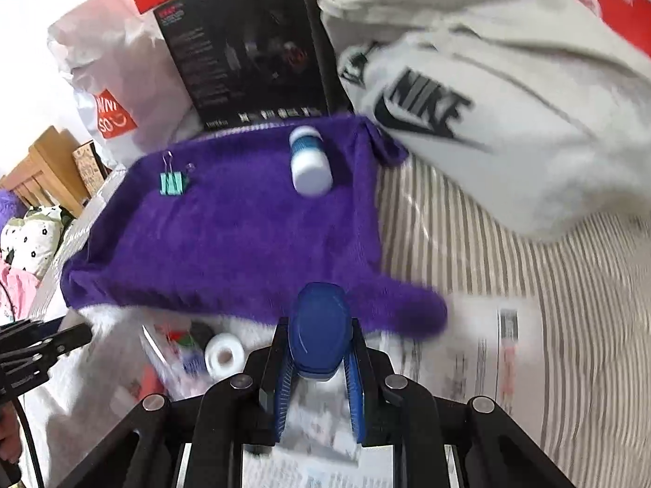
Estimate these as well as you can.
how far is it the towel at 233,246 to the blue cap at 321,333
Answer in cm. They're about 17.8 centimeters apart.
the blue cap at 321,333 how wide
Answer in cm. It's about 2.2 centimeters across.
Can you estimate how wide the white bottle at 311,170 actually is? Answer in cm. Just about 3.3 centimeters.
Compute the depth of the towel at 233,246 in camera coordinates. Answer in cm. Its depth is about 24.9 centimeters.
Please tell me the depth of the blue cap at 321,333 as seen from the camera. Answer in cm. Approximately 9.2 centimeters.
